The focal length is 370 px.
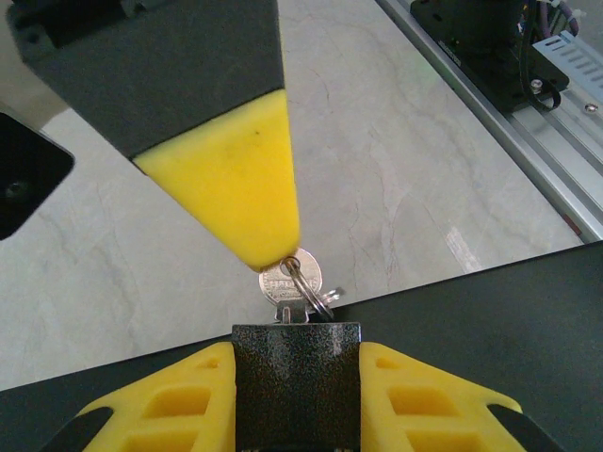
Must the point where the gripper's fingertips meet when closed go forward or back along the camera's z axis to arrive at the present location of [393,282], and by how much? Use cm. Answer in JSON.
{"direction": "forward", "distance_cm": 20.4}

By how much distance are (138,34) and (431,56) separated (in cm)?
42.8

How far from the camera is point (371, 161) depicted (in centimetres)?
35.8

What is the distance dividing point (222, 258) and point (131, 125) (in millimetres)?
270

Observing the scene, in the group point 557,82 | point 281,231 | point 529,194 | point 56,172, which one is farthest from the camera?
point 557,82

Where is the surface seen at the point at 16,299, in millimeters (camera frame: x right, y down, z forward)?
(-268, 70, 351)

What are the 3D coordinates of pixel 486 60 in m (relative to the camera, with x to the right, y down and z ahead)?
(0.199, -0.174, 0.383)

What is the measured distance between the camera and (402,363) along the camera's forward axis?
3.09 inches

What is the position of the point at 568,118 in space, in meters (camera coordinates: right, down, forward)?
(0.255, -0.102, 0.342)

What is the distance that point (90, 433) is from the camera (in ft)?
0.18

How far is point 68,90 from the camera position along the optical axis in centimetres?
6.4

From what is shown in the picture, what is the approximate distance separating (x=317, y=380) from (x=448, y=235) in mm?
256

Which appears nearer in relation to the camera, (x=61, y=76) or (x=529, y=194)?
(x=61, y=76)

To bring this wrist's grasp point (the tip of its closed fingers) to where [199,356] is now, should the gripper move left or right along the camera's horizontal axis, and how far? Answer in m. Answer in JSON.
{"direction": "left", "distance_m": 0.022}

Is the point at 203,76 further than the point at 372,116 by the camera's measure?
No

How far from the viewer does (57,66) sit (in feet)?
0.20

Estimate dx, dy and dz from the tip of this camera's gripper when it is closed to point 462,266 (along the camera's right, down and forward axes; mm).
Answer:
(131, -4, 201)

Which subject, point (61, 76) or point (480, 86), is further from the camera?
point (480, 86)

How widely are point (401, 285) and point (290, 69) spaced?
29.4 centimetres

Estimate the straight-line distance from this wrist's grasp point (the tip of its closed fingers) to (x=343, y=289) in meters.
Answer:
0.21

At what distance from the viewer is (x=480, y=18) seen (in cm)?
35.9

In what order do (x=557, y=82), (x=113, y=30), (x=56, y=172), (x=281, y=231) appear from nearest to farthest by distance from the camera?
(x=113, y=30), (x=281, y=231), (x=56, y=172), (x=557, y=82)

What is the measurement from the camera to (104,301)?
0.33 metres

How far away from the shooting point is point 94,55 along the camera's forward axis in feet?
0.21

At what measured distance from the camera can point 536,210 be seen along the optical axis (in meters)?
0.30

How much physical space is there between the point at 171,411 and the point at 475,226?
11.64 inches
